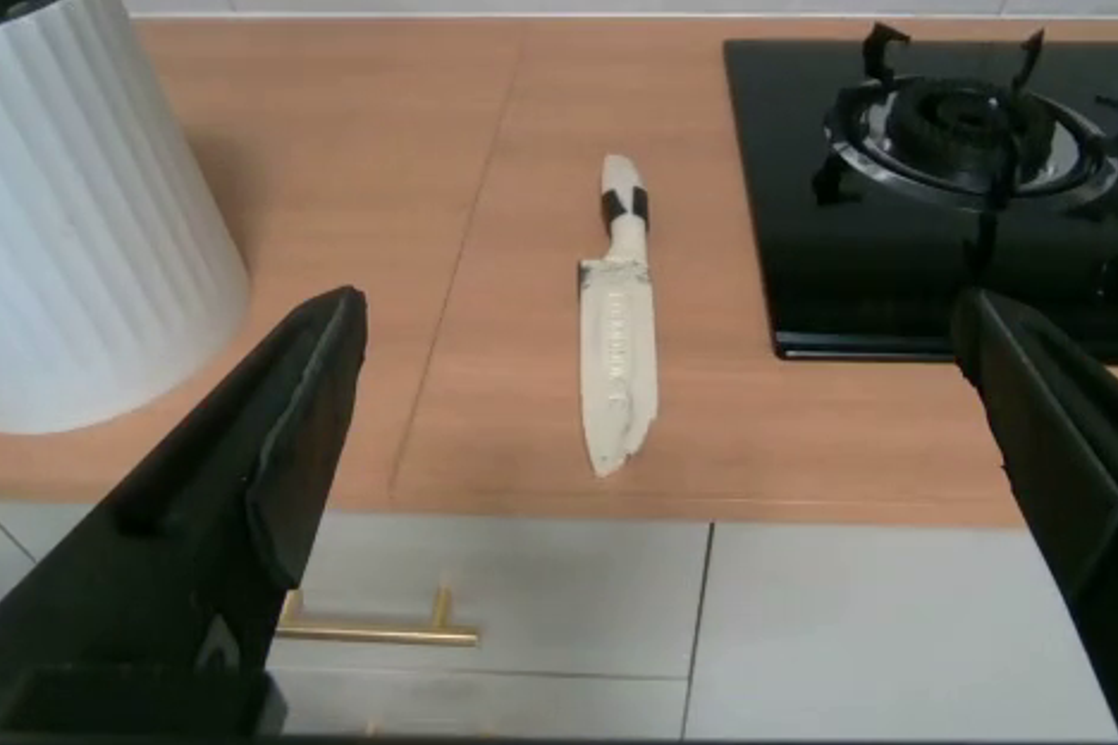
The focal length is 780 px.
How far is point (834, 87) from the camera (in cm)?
67.7
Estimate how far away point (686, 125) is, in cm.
63.5
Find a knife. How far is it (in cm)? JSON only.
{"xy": [612, 278], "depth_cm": 47.3}
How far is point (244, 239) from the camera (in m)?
0.52
